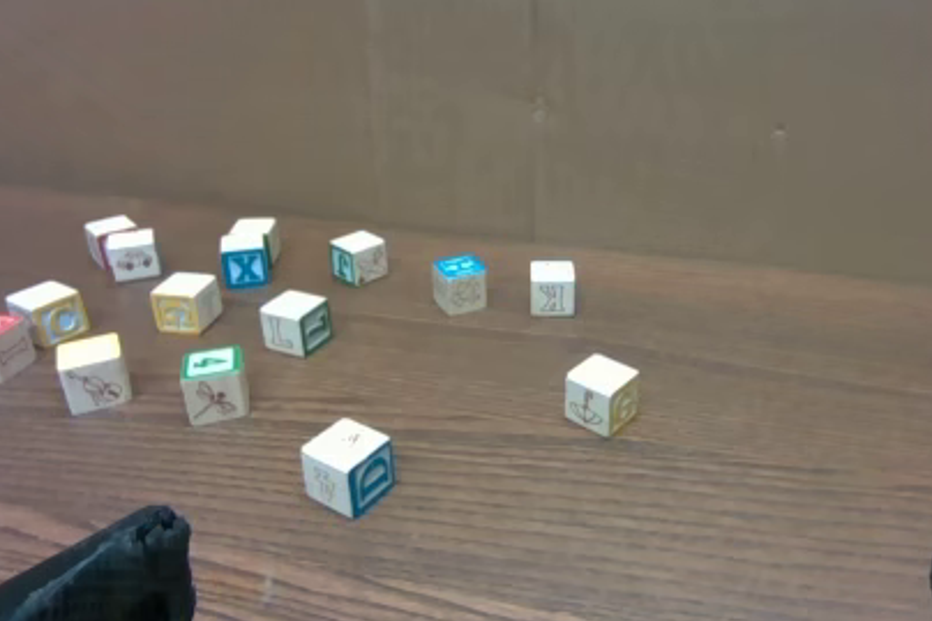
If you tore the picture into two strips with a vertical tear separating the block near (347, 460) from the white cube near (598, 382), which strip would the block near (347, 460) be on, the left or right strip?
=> Left
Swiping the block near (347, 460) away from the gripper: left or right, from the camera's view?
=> Left
